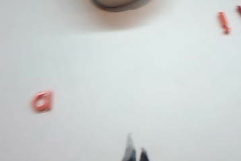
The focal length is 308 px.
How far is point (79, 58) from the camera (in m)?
0.387
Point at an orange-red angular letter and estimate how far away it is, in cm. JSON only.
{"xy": [43, 101], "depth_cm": 35.6}
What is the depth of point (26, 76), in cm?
37.5
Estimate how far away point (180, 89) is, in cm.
36.2
